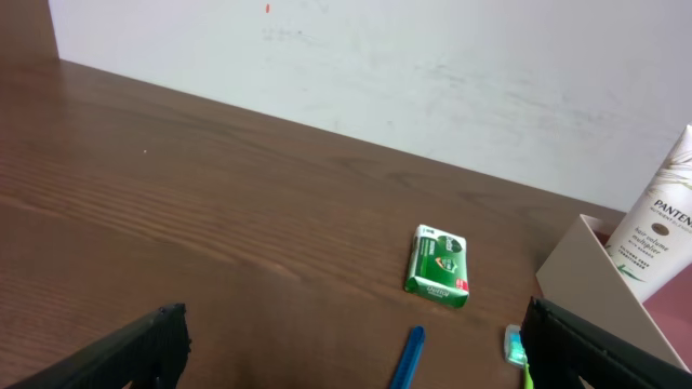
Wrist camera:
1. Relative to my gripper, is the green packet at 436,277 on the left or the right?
Right
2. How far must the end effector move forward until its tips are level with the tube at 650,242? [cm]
17.6 cm
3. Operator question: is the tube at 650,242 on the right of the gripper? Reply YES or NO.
YES
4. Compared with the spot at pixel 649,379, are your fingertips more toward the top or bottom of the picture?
Top
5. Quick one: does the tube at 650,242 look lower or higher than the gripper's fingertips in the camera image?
Higher
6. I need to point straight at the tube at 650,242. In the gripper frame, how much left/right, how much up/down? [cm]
25.6 cm to the right and 9.3 cm down
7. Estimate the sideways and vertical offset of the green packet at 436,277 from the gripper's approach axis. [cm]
8.3 cm to the right and 14.3 cm down
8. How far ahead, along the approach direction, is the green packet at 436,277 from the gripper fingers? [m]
0.193 m
